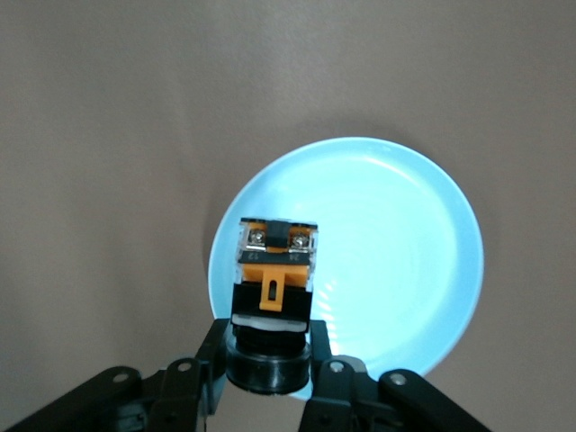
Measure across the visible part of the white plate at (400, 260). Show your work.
Actual span: about 18.0 cm
Opposite edges: (233, 202), (478, 297)
Span in the image = sqrt((478 - 233)^2 + (297 - 202)^2) = 263 px
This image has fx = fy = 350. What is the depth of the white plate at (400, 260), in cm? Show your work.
Distance from the camera = focal length * actual span / span in the image = 350 * 18.0 / 263 = 24.0 cm
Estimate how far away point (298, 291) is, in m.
0.128
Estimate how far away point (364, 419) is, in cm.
10.6
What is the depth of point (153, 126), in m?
0.217
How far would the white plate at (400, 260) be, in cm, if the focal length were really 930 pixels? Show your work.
Distance from the camera = focal length * actual span / span in the image = 930 * 18.0 / 263 = 63.7 cm
